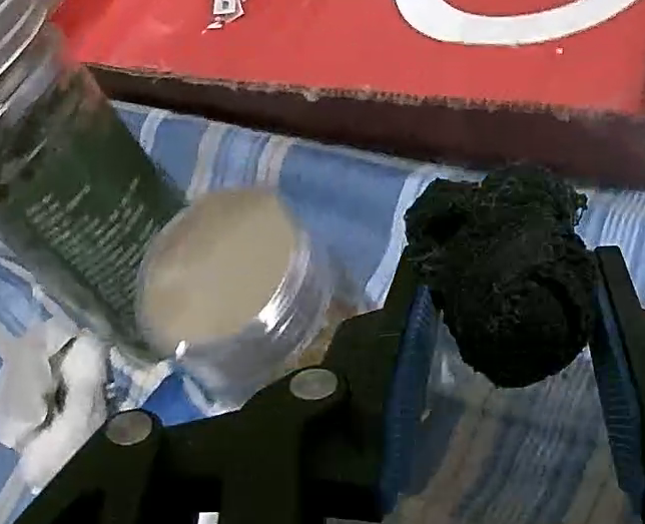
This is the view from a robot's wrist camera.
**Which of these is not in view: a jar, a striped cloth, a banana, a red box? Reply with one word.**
Banana

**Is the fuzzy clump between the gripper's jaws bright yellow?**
No, it's black.

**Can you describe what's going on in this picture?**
A black gripper with blue inner pads has its jaws on either side of a dark, fuzzy clump. Beside it on a striped cloth are a round clear container with a beige top, a tilted jar with a green label and some white fluffy material. A large red box is at the back.

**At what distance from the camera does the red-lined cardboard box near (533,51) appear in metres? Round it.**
Maybe 0.22 m.

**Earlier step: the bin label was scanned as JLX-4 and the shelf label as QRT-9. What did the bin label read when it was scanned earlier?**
JLX-4

